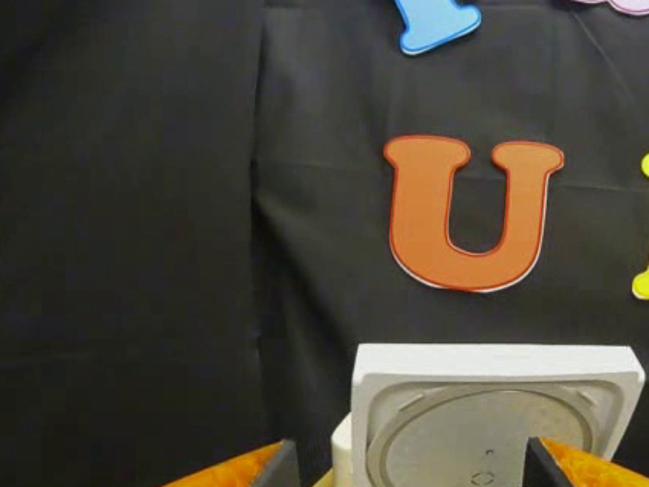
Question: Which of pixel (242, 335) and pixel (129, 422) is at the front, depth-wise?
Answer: pixel (129, 422)

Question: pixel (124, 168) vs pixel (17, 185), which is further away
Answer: pixel (124, 168)

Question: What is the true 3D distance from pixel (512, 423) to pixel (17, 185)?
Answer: around 25.2 inches

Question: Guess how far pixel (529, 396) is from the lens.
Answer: around 12.1 inches

